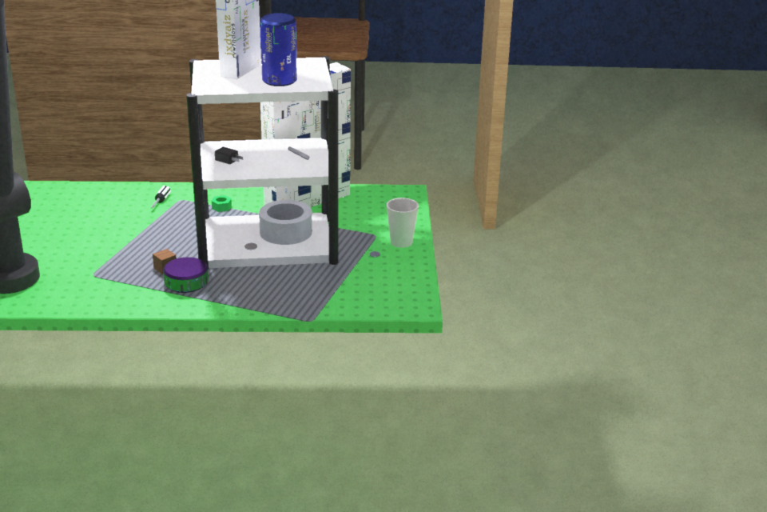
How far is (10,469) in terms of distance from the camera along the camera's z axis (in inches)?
102.02

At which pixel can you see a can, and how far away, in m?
(278, 49), 1.986 m

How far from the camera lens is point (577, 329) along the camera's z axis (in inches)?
125.04

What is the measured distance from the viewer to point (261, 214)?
222.1 cm

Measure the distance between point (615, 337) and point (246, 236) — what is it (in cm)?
134.3

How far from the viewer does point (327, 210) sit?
2.328 metres

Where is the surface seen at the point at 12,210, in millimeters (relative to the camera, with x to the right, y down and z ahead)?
(-687, -84, 2008)

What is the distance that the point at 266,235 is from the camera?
7.273 feet

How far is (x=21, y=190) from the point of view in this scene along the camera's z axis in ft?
6.600

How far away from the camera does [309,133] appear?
231.5cm

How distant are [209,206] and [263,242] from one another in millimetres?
238

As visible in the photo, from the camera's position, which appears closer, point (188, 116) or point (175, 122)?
point (188, 116)

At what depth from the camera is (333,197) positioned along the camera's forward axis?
82.93 inches

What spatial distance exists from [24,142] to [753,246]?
8.059ft

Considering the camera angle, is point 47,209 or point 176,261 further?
point 47,209

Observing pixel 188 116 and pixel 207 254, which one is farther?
pixel 207 254

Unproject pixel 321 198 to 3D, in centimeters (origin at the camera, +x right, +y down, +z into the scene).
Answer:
(-13.3, -12.2, 232.3)

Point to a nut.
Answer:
[221, 203]

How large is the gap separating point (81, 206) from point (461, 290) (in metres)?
1.345
